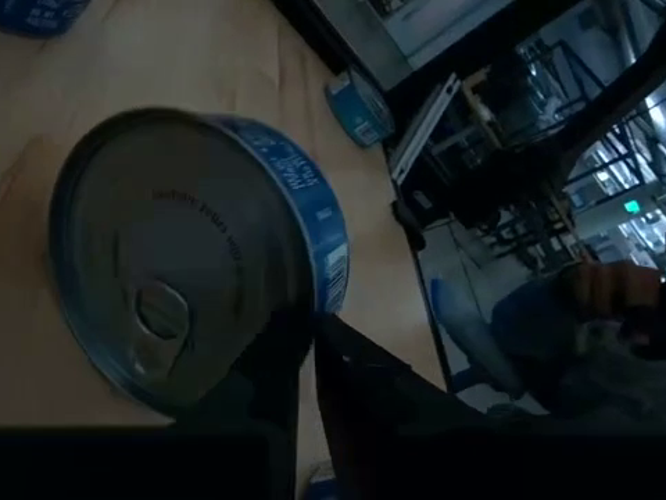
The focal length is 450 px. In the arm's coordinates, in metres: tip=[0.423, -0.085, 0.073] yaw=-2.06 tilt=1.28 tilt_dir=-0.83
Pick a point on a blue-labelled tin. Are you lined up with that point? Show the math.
Blue-labelled tin: at (199, 236)
Spot straight below the gripper: (129, 423)
Offset right in the image ~ -0.030 m, after correcting for the viewing angle (in raw pixels, the point is right of the landing spot)
Offset up in the image ~ 0.018 m
Image right, in the arm's axes = (cos(yaw), sin(yaw)) = (cos(-2.06), sin(-2.06)) = (-0.470, -0.883)
Image up, in the arm's axes = (-sin(yaw), cos(yaw)) = (0.883, -0.470)
Move = offset right * image right + offset up * image up = -0.030 * (-0.470, -0.883) + 0.018 * (0.883, -0.470) = (0.030, 0.018) m
Target = tip + move = (0.423, -0.085) + (0.030, 0.018) = (0.453, -0.067) m
Distance to move = sqrt(0.030**2 + 0.018**2) = 0.035 m
Lined up (within 0.02 m)? 0.035 >= 0.02, so no
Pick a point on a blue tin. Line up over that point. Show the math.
Blue tin: at (355, 99)
Spot straight below the gripper: (129, 423)
Offset right in the image ~ 0.139 m
Offset up in the image ~ 0.360 m
Image right, in the arm's axes = (cos(yaw), sin(yaw)) = (cos(-2.06), sin(-2.06)) = (-0.470, -0.883)
Image up, in the arm's axes = (-sin(yaw), cos(yaw)) = (0.883, -0.470)
Move = offset right * image right + offset up * image up = 0.139 * (-0.470, -0.883) + 0.360 * (0.883, -0.470) = (0.253, -0.292) m
Target = tip + move = (0.423, -0.085) + (0.253, -0.292) = (0.676, -0.377) m
Distance to move = sqrt(0.253**2 + (-0.292)**2) = 0.386 m
Lined up before the move (within 0.02 m)? 0.386 >= 0.02, so no
